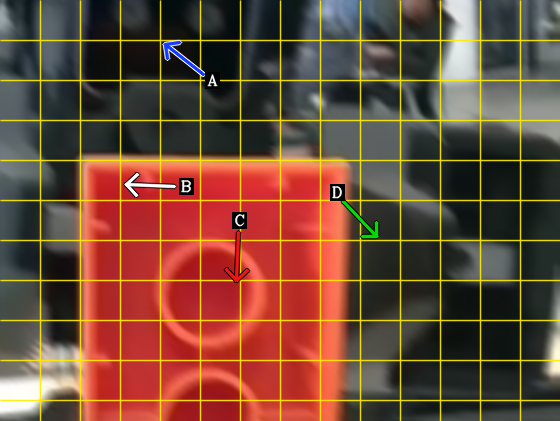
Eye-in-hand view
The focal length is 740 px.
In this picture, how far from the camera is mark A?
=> Mark A sits about 19.2 centimeters away.
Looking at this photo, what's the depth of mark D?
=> Mark D sits about 12.5 centimeters away.
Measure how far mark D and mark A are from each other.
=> Just about 9.3 centimeters.
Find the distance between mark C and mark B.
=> That's roughly 1.9 centimeters.
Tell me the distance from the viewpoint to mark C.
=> Mark C sits about 9.5 centimeters away.
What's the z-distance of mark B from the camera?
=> About 9.3 centimeters from the camera.
